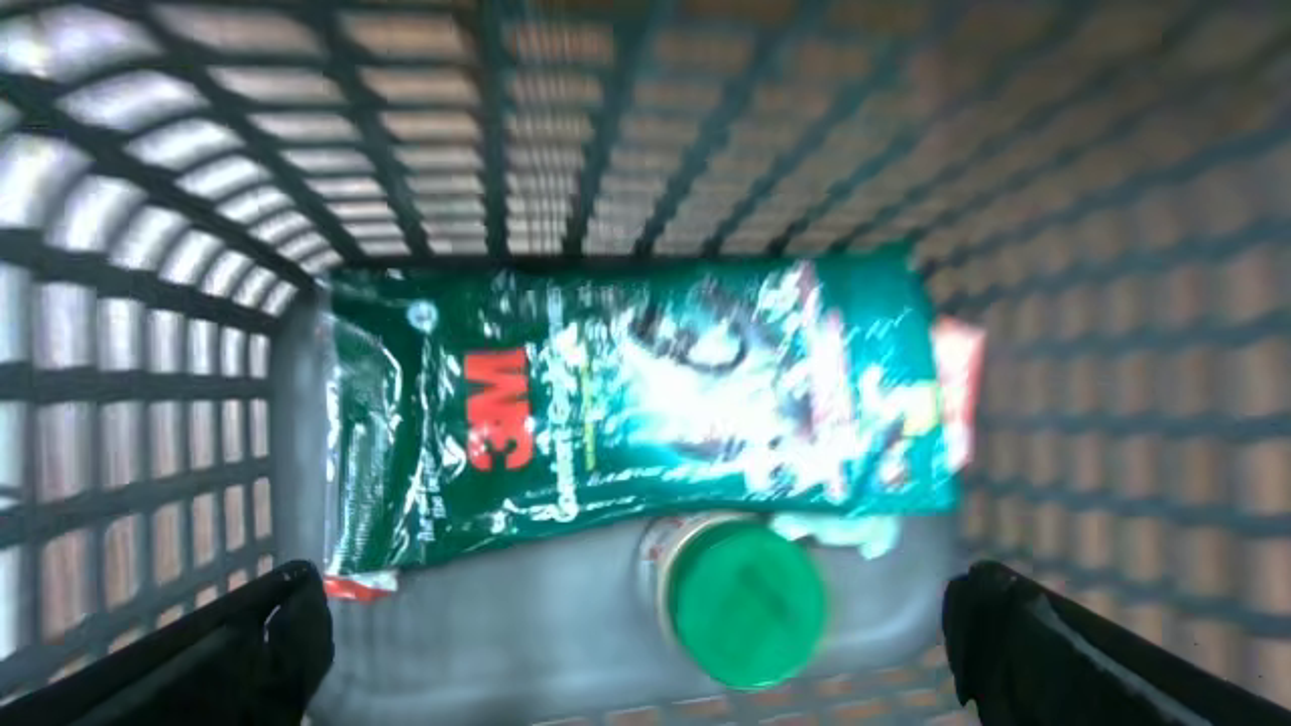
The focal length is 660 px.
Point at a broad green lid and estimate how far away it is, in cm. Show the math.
Pixel: (747, 585)
Opposite edges: (688, 543), (806, 662)
Span in the image = √((806 − 688)² + (662 − 543)²) = 168 px
True span ≈ 6.6 cm
Depth = focal length × true span ÷ span in the image = 660 × 6.6 ÷ 168 = 25.9 cm
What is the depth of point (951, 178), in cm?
25.9
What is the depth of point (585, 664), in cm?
33.5
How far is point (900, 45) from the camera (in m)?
0.170
